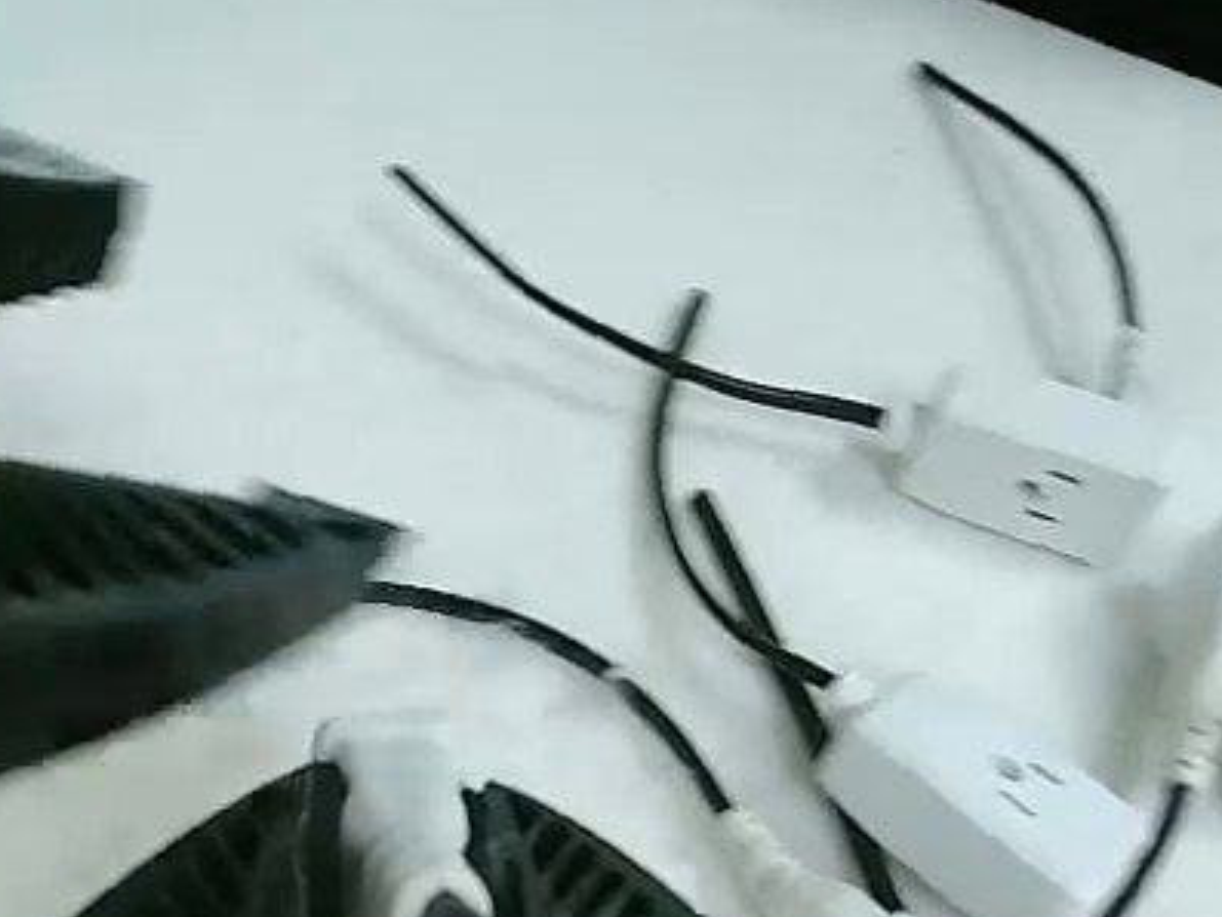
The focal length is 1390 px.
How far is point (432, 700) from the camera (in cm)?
28.0
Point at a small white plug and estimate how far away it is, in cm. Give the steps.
Location: (404, 826)
Endpoints: (350, 864), (465, 841)
Apparent span = √((465 - 350)² + (864 - 841)²) = 117 px
Physical span ≈ 1.1 cm
Depth = focal length × physical span / apparent span = 1390 × 1.1 / 117 = 13.1 cm
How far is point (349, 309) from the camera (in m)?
0.350
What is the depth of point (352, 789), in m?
0.134
